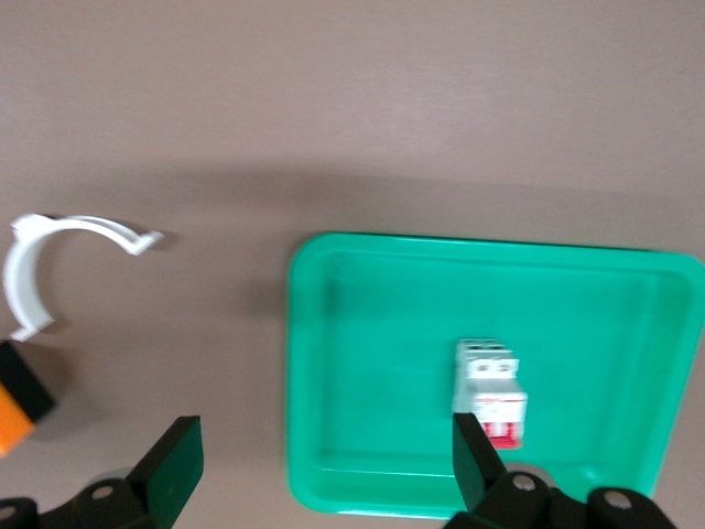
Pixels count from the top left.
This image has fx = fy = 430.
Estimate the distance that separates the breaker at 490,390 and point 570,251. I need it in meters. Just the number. 0.121
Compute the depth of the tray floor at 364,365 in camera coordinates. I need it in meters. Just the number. 0.380
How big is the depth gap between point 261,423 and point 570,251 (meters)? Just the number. 0.074
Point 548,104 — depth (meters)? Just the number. 0.316
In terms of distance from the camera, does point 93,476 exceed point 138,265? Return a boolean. true
